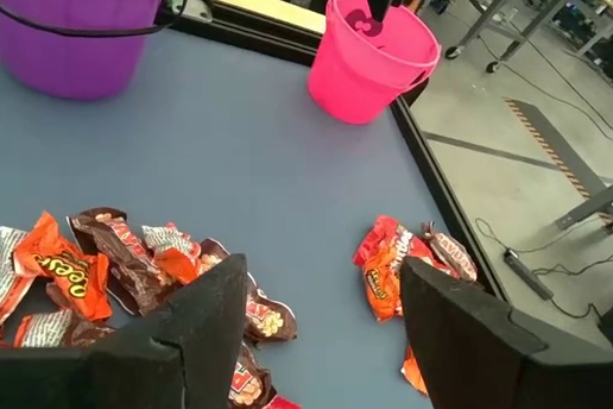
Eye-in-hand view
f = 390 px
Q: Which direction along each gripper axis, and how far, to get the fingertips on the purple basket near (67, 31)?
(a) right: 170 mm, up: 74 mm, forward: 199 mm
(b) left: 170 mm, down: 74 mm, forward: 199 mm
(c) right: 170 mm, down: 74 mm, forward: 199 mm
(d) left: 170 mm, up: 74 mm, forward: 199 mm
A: d
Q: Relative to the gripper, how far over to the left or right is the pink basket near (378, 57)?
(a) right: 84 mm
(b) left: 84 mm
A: a
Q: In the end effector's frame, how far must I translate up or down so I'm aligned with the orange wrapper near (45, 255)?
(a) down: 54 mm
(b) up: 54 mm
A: a
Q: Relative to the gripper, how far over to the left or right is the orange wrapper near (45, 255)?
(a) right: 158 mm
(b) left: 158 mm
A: b
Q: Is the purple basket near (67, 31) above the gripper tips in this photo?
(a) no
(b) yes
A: b
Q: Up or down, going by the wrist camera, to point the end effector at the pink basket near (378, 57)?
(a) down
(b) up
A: b
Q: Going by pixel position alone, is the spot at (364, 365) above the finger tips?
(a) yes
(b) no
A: b
